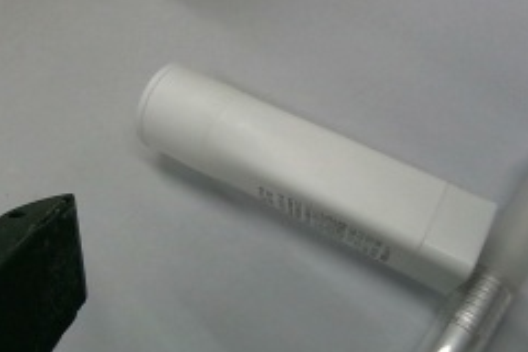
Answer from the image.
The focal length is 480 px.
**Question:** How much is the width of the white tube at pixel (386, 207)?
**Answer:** 2.2 centimetres

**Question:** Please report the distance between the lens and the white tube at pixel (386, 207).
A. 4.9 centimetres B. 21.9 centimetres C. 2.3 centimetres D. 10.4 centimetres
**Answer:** D. 10.4 centimetres

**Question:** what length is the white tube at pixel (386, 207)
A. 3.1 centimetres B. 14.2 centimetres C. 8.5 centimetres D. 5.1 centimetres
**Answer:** C. 8.5 centimetres

